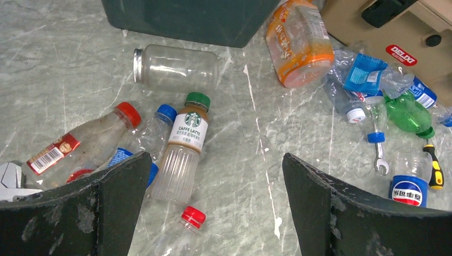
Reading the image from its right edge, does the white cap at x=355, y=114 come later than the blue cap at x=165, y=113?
no

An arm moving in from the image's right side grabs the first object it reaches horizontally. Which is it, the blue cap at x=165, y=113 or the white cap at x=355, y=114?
the white cap

